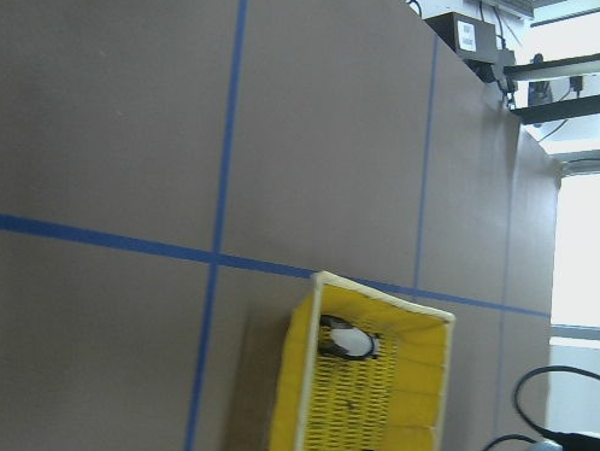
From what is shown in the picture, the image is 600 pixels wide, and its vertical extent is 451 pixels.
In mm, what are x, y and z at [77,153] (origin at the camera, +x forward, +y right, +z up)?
(427, -164, 53)

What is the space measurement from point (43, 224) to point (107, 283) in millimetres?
73

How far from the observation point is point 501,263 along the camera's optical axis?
1.026 meters

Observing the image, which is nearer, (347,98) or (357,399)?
(357,399)

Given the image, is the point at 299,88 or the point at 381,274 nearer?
the point at 299,88

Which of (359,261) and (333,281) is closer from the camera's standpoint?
(333,281)

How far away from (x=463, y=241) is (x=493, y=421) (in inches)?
14.44

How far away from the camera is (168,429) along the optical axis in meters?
0.512

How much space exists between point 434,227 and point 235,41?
0.462 metres

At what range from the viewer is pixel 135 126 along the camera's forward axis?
470 mm

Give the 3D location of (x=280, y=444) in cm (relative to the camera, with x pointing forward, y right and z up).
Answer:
(56.3, -2.0, -22.3)

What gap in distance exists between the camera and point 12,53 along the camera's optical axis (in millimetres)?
384

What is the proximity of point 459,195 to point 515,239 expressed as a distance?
0.748ft

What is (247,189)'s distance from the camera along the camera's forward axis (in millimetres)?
594

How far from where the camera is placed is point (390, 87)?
855 mm

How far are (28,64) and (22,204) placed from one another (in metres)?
0.094

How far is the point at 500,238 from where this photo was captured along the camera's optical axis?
102.4 cm

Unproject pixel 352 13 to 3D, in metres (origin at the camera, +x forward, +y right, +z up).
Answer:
(0.757, 0.070, 0.282)

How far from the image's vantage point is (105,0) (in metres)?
0.440

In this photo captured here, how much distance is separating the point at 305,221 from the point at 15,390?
38.1 cm

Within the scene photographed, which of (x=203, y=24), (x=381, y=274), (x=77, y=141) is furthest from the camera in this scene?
(x=381, y=274)

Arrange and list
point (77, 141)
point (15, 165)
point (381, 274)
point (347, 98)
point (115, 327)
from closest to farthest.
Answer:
point (15, 165) < point (77, 141) < point (115, 327) < point (347, 98) < point (381, 274)

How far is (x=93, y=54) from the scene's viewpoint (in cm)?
43.4
